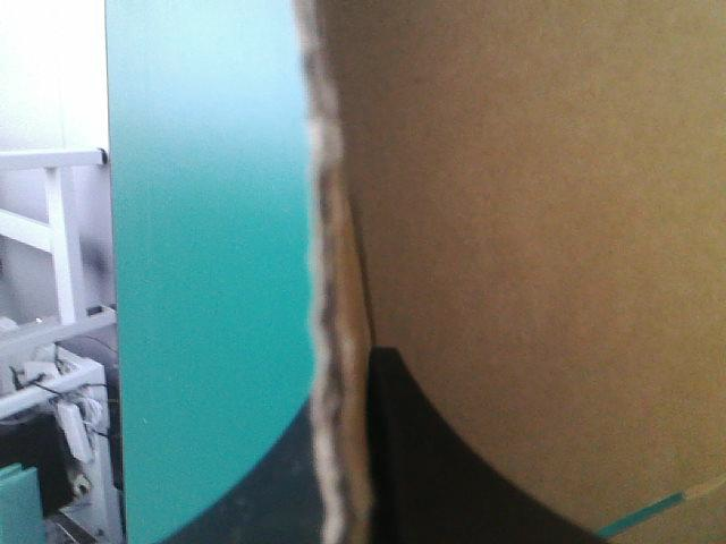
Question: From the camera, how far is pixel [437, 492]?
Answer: The camera is 68 millimeters from pixel [437, 492].

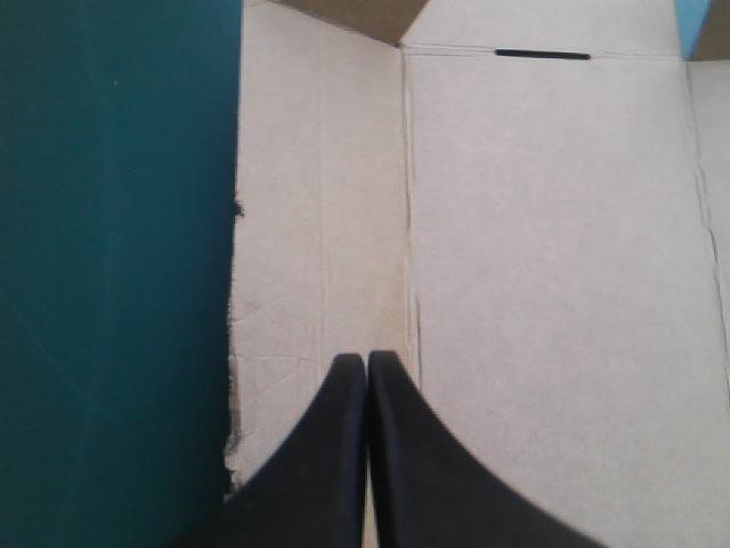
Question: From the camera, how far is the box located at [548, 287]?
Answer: The camera is 309 millimeters from the box located at [548, 287].

